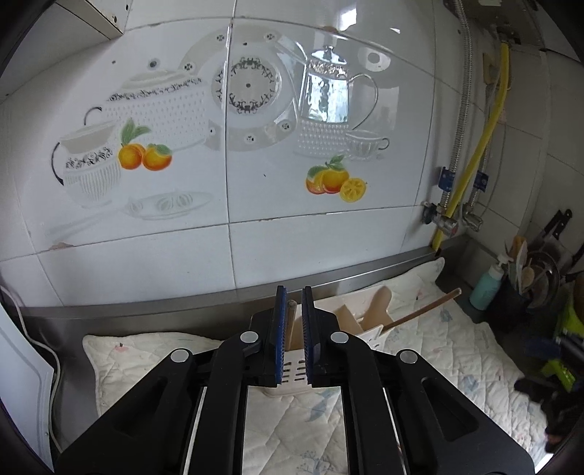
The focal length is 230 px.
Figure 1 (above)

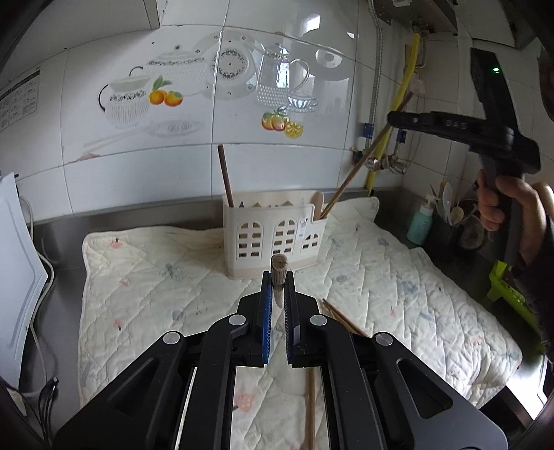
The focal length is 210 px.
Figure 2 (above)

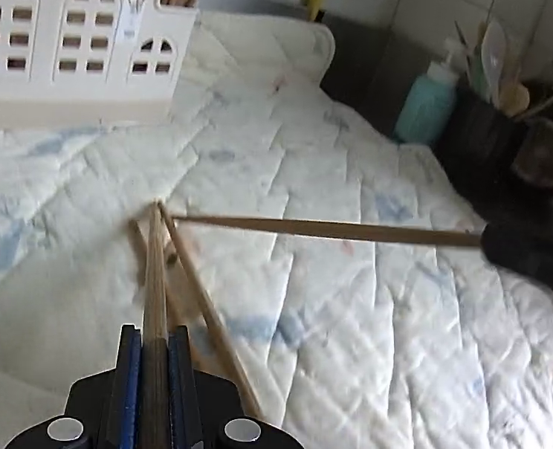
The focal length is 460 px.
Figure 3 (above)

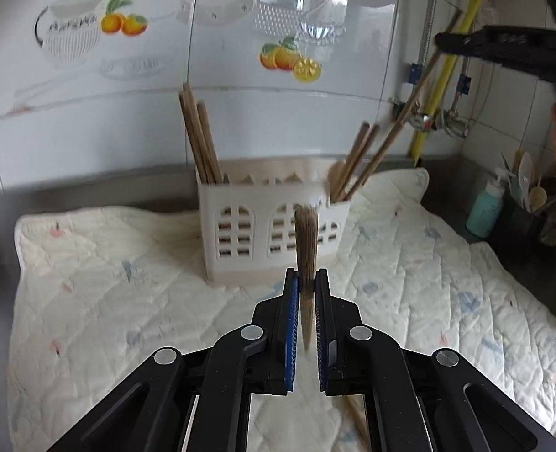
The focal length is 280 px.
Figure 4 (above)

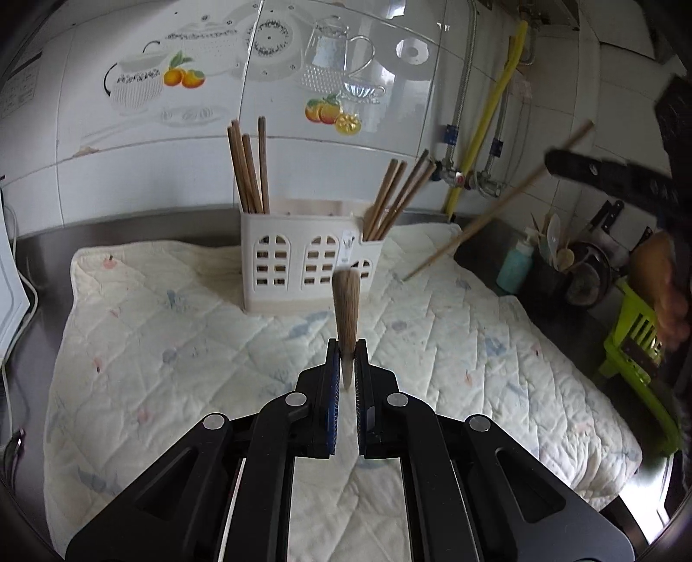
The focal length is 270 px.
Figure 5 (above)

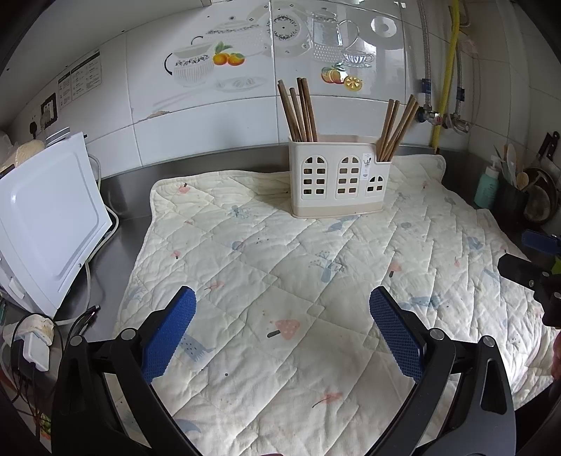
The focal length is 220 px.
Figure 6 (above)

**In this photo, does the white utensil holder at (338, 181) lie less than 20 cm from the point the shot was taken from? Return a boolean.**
false

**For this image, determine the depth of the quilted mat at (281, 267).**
approximately 29.8 cm

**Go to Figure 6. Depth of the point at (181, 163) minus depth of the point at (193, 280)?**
approximately 14.6 cm

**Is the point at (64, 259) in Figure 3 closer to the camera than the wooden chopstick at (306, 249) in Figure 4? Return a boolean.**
false

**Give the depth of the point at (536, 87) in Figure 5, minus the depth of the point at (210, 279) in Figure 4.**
7.1 cm

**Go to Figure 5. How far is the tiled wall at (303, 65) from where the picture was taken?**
approximately 30.1 cm

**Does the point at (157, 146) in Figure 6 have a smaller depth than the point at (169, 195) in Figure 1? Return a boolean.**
false

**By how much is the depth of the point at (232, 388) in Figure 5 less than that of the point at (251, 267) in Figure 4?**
11.2 cm

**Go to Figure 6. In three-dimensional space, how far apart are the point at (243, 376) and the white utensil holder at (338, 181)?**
approximately 32.8 cm

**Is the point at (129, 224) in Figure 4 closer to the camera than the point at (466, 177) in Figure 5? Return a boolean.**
true

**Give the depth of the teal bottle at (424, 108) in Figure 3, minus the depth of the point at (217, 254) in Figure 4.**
27.3 cm

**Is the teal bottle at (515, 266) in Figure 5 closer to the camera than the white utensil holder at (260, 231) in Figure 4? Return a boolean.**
false

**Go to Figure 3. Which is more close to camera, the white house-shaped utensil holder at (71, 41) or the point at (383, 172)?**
the white house-shaped utensil holder at (71, 41)

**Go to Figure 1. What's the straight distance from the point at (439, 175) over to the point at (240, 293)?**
approximately 42.9 cm

